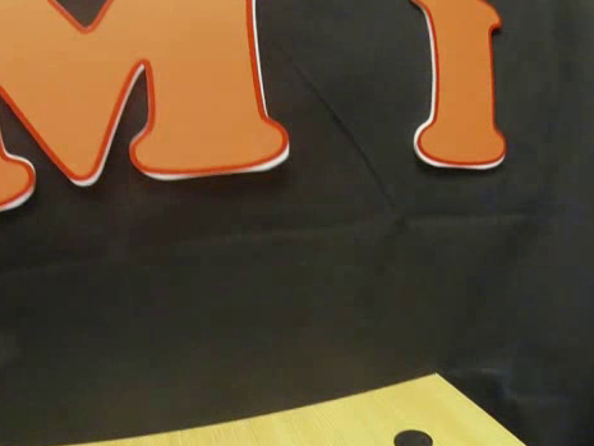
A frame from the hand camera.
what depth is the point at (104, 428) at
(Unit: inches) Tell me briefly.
The point at (104, 428) has a depth from the camera of 17.9 in.
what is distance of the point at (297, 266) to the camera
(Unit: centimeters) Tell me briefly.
In this image, the depth of the point at (297, 266) is roughly 47.8 cm.
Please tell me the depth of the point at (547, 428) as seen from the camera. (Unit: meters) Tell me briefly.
Looking through the camera, the point at (547, 428) is about 0.568 m away.
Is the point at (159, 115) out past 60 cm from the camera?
No
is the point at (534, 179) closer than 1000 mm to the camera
Yes
